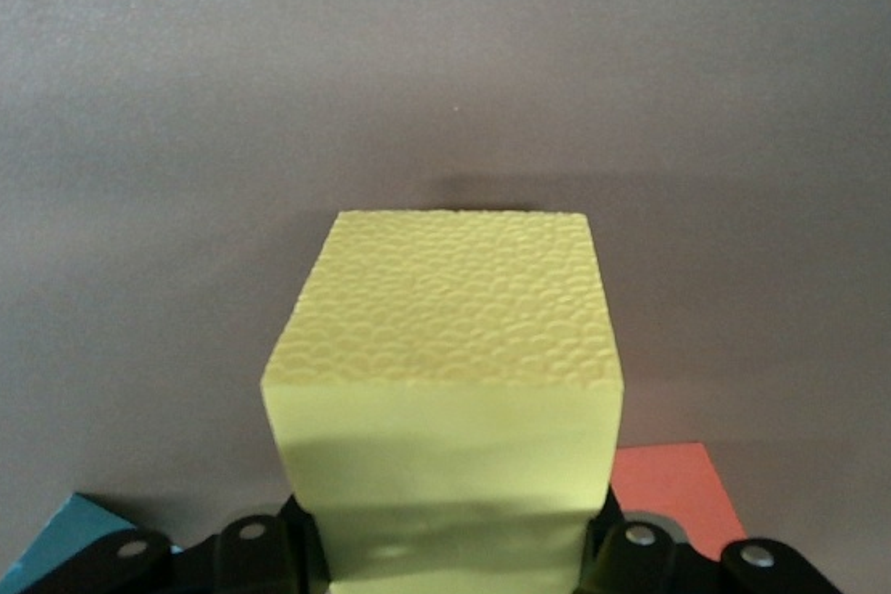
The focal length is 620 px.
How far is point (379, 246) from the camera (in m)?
0.136
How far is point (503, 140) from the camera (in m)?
0.170
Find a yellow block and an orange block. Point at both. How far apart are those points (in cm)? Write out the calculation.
Yellow block: pixel (443, 387), depth ≈ 10.0 cm
Orange block: pixel (668, 480), depth ≈ 20.3 cm
Offset in the image plane ≈ 8.2 cm
Depth offset = 20.3 − 10.0 = 10.3 cm
Straight-line distance = √(offset in the image plane² + depth offset²) = √(8.2² + 10.3²) = 13.2 cm
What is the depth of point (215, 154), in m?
0.169
